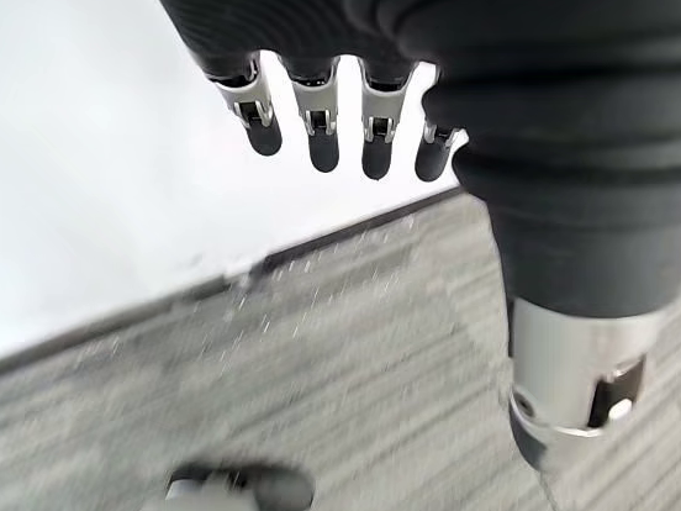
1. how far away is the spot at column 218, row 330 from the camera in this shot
The spot at column 218, row 330 sits 56.5 centimetres from the camera.
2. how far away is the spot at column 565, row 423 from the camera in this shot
The spot at column 565, row 423 sits 8.4 centimetres from the camera.
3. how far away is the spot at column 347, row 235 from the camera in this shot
The spot at column 347, row 235 sits 65.0 centimetres from the camera.
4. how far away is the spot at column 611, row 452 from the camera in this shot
The spot at column 611, row 452 sits 65.5 centimetres from the camera.
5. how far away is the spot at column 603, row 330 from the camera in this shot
The spot at column 603, row 330 sits 7.2 centimetres from the camera.
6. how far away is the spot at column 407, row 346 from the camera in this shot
The spot at column 407, row 346 sits 62.2 centimetres from the camera.
